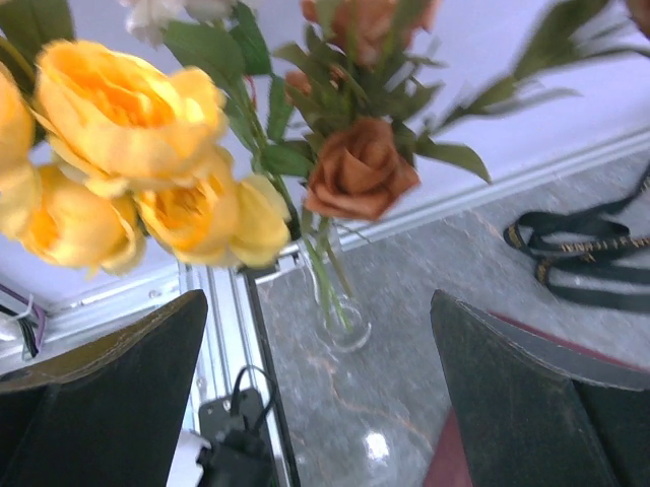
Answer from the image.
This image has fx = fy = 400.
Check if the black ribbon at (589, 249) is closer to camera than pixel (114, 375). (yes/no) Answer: no
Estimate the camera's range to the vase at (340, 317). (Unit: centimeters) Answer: 48.8 centimeters
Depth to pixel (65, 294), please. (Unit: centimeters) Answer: 56.9 centimeters
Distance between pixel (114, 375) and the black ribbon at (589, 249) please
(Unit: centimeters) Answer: 53.7 centimeters
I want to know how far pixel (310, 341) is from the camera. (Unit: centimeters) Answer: 47.7 centimeters
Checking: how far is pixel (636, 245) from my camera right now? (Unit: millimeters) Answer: 475 millimeters
